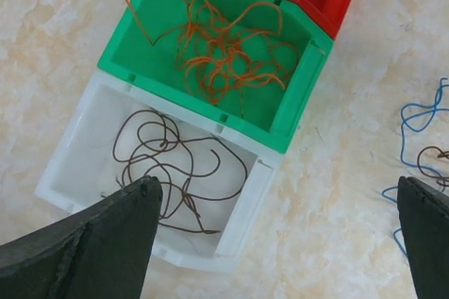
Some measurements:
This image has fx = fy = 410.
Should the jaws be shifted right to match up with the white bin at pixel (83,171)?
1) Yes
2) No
2
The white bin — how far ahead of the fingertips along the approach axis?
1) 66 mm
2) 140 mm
2
